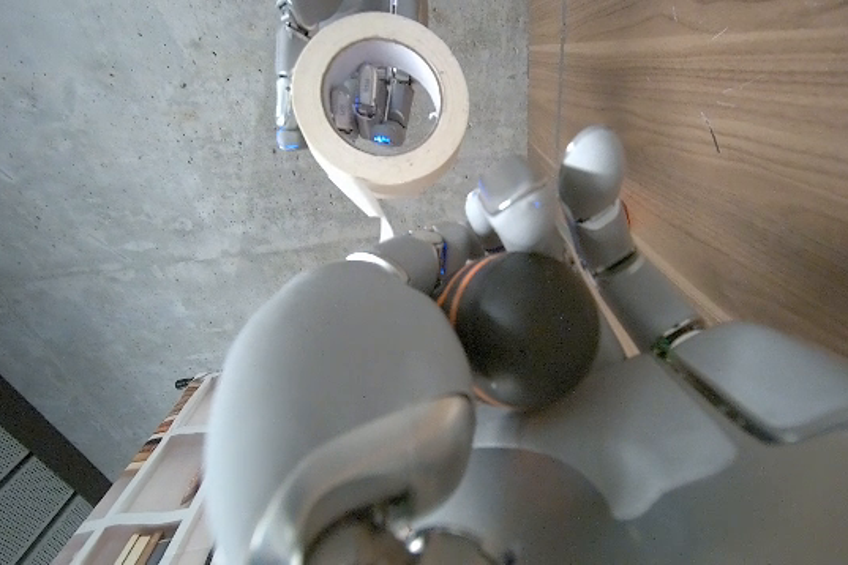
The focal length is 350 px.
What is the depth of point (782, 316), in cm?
22.9
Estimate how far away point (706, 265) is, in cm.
29.3
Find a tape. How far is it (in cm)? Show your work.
Position in the image: (382, 38)
Edge pixels: (319, 163), (447, 49)
Apparent span = √((447 − 319)² + (163 − 49)²) = 171 px
Actual span ≈ 11.7 cm
Distance = focal length × actual span / apparent span = 350 × 11.7 / 171 = 23.9 cm
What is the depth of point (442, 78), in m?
0.245
